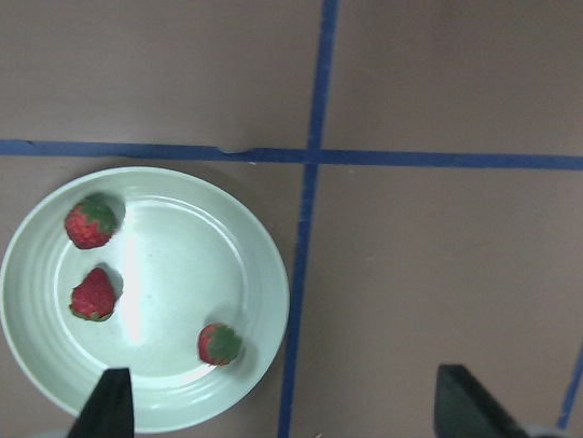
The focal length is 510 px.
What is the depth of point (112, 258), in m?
0.35
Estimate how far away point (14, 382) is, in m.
0.39
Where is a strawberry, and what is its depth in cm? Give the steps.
Position in the image: (218, 340)
Edge pixels: (197, 344), (240, 344)
Span in pixels = 240 − 197 = 43 px
True span ≈ 3.1 cm
Distance = focal length × true span ÷ span in pixels = 510 × 3.1 ÷ 43 = 36.8 cm
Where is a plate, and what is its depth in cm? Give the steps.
Position in the image: (191, 261)
Edge pixels: (4, 260), (282, 336)
Span in pixels = √((282 − 4)² + (336 − 260)²) = 288 px
True span ≈ 19.5 cm
Distance = focal length × true span ÷ span in pixels = 510 × 19.5 ÷ 288 = 34.5 cm
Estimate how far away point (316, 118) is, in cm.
33.0
